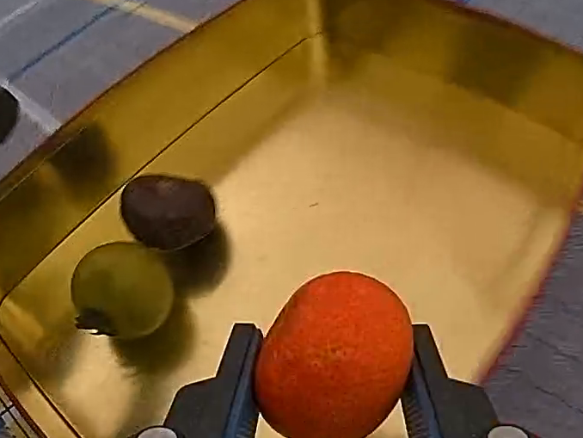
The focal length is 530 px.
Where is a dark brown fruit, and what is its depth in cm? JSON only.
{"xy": [168, 211], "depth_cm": 18.8}
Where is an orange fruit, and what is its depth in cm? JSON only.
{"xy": [334, 370], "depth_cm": 9.3}
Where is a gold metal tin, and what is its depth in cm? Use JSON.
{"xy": [420, 103], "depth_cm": 25.4}
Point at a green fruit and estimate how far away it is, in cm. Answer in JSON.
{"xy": [123, 290], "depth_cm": 16.5}
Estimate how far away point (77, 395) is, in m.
0.171
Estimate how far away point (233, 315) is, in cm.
19.0
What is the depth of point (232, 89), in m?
0.263
